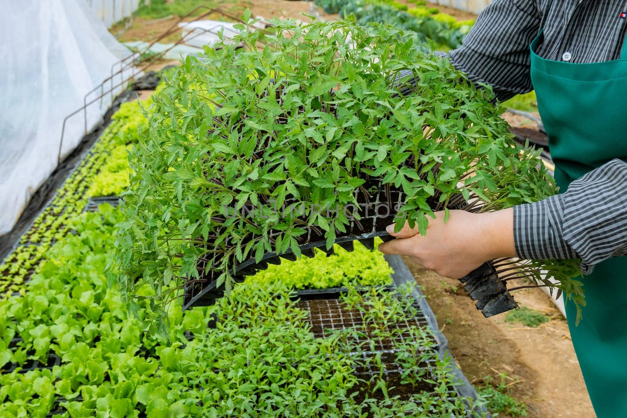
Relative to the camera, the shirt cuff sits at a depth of 109.1cm.
